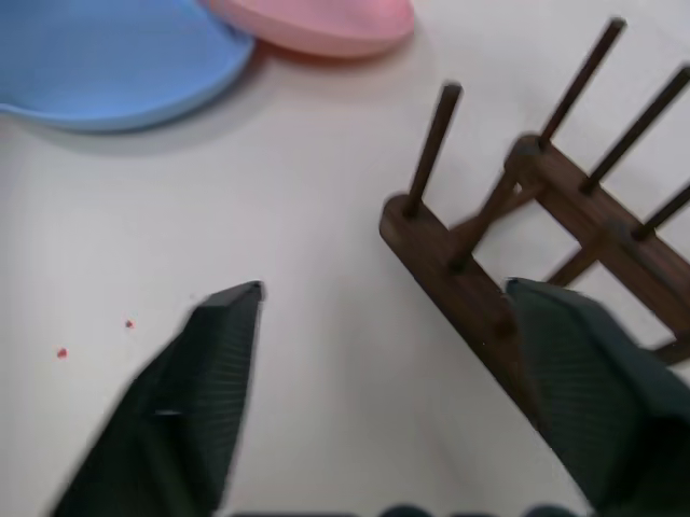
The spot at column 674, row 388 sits 6.3 cm from the camera.
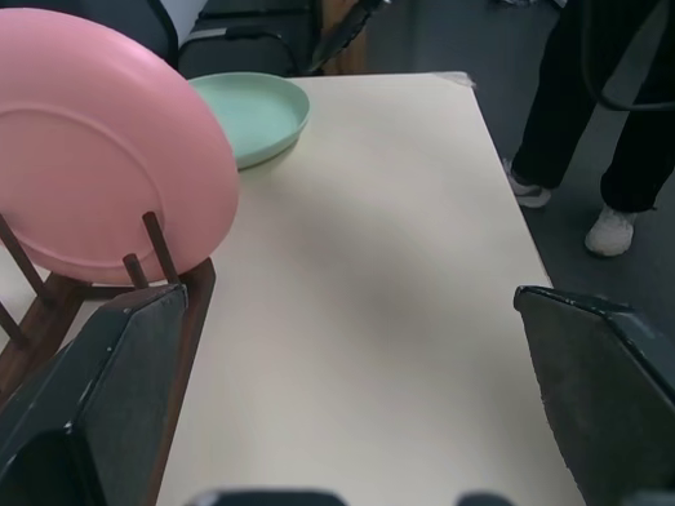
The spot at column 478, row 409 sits 28.3 cm from the camera.
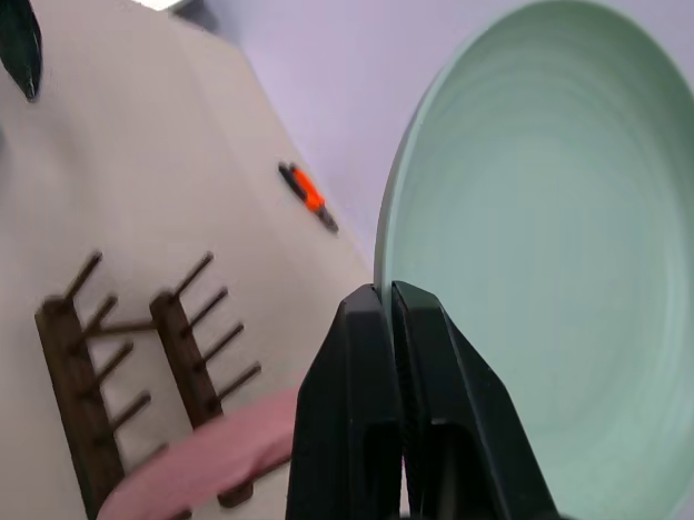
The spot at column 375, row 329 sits 7.7 cm from the camera.
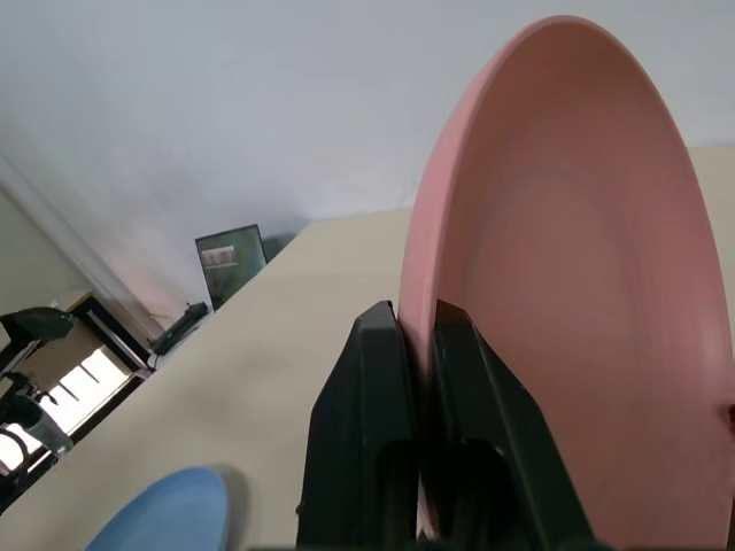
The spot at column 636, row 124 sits 16.3 cm from the camera.
